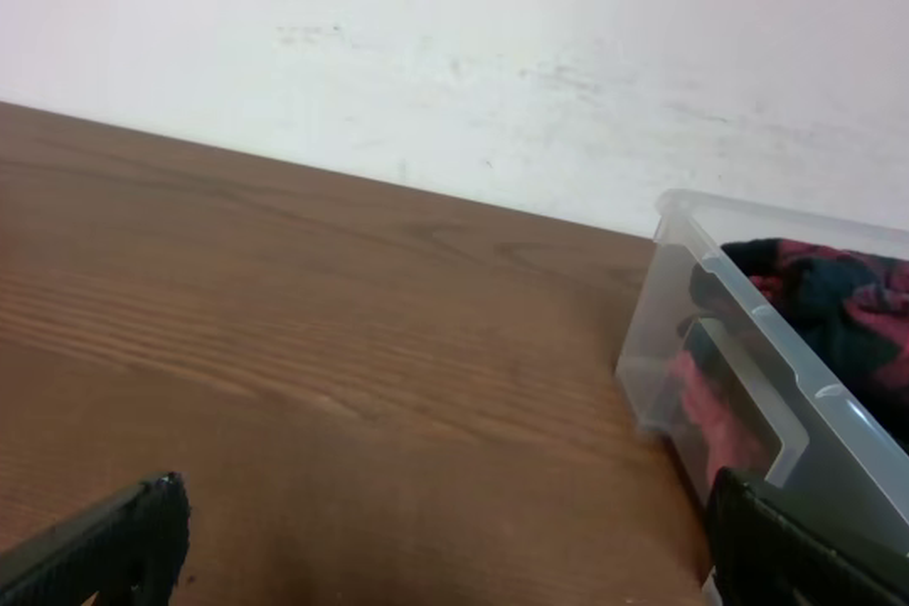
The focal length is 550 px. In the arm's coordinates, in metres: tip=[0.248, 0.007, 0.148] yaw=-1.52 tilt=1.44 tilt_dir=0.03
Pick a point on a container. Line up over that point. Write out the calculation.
Container: pixel (830, 457)
Where the gripper would land: below the picture
Offset right in the picture ≈ 0.161 m
Offset up in the picture ≈ 0.077 m
Picture right, in the arm's axes = (cos(yaw), sin(yaw)) = (cos(-1.52), sin(-1.52)) = (0.051, -0.999)
Picture up, in the arm's axes = (-sin(yaw), cos(yaw)) = (0.999, 0.051)
Move = offset right × picture right + offset up × picture up = 0.161 × (0.051, -0.999) + 0.077 × (0.999, 0.051) = (0.085, -0.157) m
New position = tip + move = (0.248, 0.007) + (0.085, -0.157) = (0.333, -0.150) m
Length of the move = √(0.085² + (-0.157)²) = 0.179 m
Lined up to begin with (within 0.02 m)? 0.179 ≥ 0.02, so no
